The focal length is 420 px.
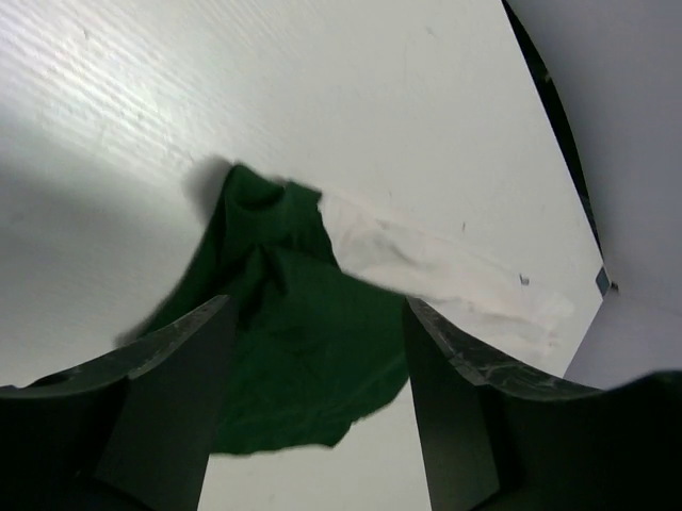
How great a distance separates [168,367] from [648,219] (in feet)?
2.430

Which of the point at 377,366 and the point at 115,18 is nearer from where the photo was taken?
the point at 115,18

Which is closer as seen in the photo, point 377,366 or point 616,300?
point 377,366

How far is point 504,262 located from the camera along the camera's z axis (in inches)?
20.69

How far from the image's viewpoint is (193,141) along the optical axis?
0.786 feet

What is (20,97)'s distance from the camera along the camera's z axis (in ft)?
0.610

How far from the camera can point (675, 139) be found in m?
0.451

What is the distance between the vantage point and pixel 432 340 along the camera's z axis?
0.348 feet

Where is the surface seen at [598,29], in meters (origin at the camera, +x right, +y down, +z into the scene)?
(0.242, -0.210, 0.377)

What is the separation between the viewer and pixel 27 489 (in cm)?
5.6

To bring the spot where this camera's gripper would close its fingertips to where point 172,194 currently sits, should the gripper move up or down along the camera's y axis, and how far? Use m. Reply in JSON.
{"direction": "up", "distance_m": 0.055}

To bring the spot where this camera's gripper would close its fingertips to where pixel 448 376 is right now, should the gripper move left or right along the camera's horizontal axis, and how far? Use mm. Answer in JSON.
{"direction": "right", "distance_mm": 31}

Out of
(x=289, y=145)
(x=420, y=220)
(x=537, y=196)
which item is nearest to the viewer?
(x=289, y=145)

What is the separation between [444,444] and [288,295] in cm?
18.2

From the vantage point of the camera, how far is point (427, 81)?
0.340 meters

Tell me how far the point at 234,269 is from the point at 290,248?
38 mm

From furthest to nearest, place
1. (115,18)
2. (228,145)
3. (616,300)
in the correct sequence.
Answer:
(616,300), (228,145), (115,18)

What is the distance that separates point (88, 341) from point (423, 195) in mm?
286

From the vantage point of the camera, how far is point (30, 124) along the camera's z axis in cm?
19.1

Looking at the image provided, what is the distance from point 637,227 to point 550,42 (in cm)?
39.0

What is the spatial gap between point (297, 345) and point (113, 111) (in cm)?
19.1

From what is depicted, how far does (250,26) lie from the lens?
0.782ft

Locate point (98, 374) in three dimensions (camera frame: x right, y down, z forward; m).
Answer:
(-0.045, 0.022, 0.080)

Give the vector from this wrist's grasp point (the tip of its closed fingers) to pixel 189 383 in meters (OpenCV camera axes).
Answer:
(-0.031, 0.015, -0.044)

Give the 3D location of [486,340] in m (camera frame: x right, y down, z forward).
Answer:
(0.209, 0.110, 0.567)

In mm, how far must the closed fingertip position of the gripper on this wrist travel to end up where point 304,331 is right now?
160
